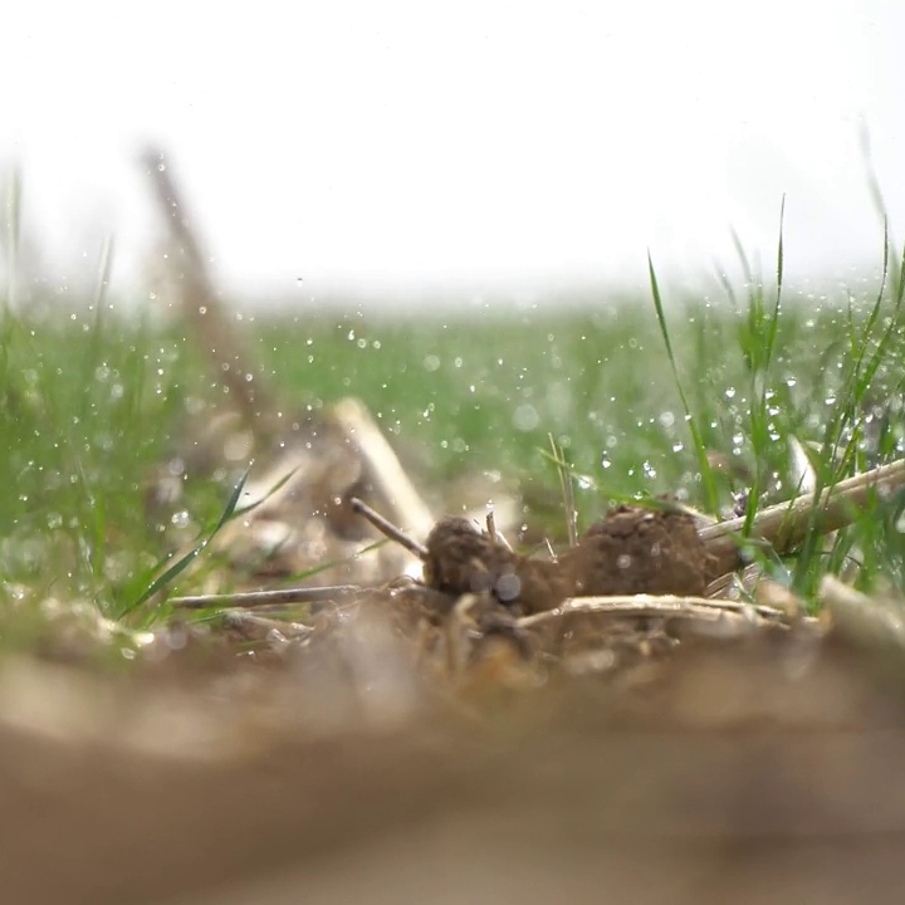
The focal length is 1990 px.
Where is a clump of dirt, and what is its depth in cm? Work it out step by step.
Position in the image: (580, 568)
Edge pixels: (425, 568), (712, 556)
Apparent size = sqrt((712 - 425)^2 + (568 - 556)^2) = 287 px
True size: about 9.5 cm
Depth = focal length * true size / apparent size = 1990 * 9.5 / 287 = 65.9 cm
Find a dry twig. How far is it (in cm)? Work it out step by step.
Position in the image: (265, 597)
Edge pixels: (170, 605), (365, 588)
Apparent size = sqrt((365 - 170)^2 + (605 - 588)^2) = 196 px
True size: about 7.1 cm
Depth = focal length * true size / apparent size = 1990 * 7.1 / 196 = 72.1 cm
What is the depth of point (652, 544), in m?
0.660
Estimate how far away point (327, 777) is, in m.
0.436
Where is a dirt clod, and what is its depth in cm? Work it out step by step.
Position in the image: (641, 554)
Edge pixels: (562, 557), (708, 553)
Apparent size = sqrt((708 - 562)^2 + (557 - 553)^2) = 146 px
True size: about 4.8 cm
Depth = focal length * true size / apparent size = 1990 * 4.8 / 146 = 65.4 cm
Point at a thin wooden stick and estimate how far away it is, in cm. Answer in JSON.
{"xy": [851, 498], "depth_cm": 70.8}
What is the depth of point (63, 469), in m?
0.717
